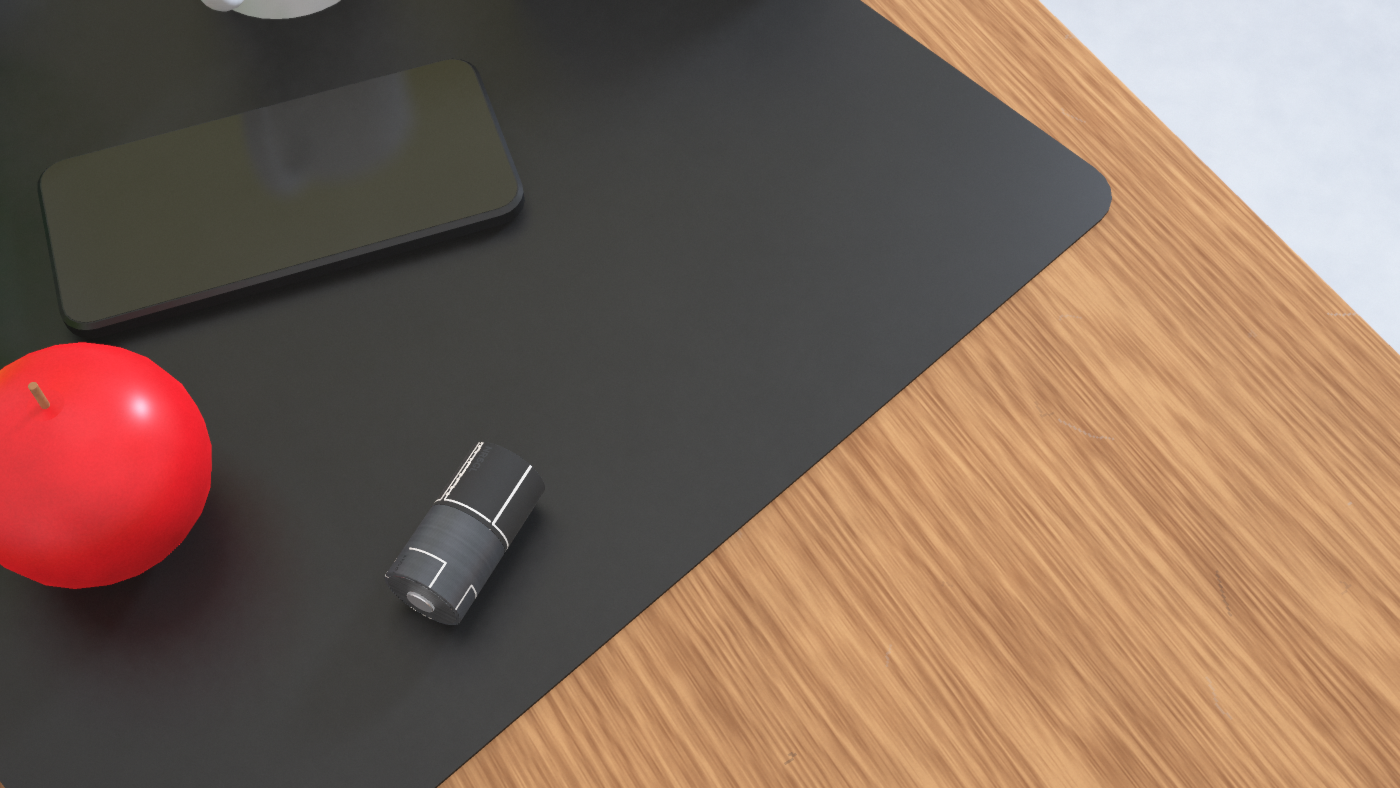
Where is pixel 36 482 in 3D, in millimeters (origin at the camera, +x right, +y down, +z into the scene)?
(-182, 24, 452)

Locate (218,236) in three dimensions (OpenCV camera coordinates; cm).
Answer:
(-16.4, -5.4, 56.4)

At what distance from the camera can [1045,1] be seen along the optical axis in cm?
192.6

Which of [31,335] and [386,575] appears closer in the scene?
[386,575]

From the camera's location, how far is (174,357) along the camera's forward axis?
0.548 meters

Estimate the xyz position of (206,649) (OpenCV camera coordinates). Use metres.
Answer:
(-0.147, 0.076, 0.492)

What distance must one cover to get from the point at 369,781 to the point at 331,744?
0.016 meters

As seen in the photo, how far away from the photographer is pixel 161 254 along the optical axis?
56.0 centimetres

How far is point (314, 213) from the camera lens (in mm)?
569

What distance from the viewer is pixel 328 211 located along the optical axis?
57.0 centimetres

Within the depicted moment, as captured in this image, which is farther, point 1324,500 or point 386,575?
point 1324,500

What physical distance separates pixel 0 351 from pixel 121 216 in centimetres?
6.1

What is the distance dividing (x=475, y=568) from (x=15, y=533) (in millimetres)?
127

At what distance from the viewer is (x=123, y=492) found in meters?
0.459

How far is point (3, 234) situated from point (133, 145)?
0.054m

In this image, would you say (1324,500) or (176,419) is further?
(1324,500)

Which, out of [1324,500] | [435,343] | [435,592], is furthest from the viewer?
[435,343]

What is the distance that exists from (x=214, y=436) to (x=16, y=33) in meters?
0.206

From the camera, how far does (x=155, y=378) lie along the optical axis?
0.479 m

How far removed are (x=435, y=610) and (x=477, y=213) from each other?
0.150 metres

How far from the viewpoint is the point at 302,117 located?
0.593 metres

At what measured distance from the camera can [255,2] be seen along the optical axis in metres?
0.624

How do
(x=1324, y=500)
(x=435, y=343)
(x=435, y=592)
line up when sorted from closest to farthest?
(x=435, y=592) < (x=1324, y=500) < (x=435, y=343)
